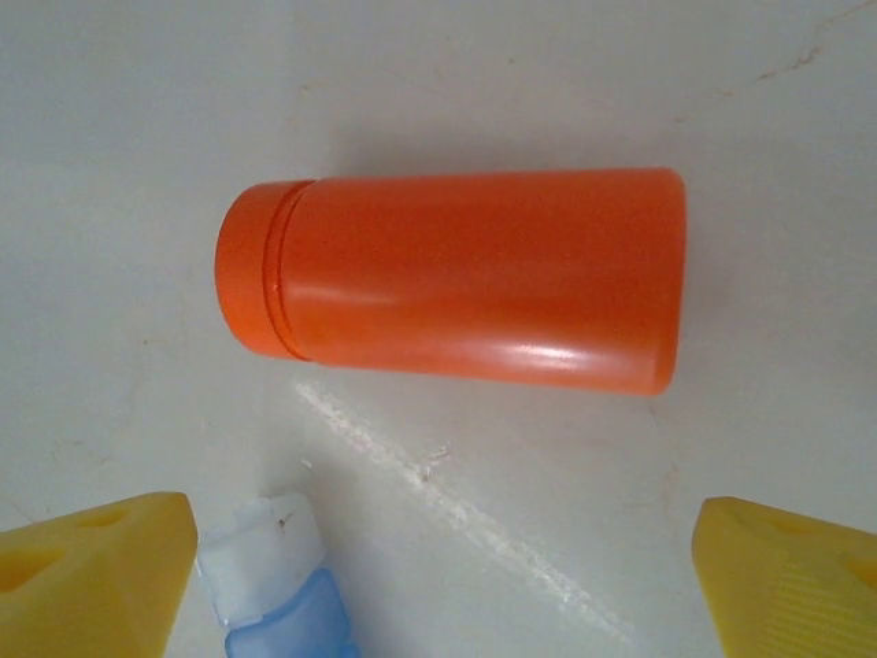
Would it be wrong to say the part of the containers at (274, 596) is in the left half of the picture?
no
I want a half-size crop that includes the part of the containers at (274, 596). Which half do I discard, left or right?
right
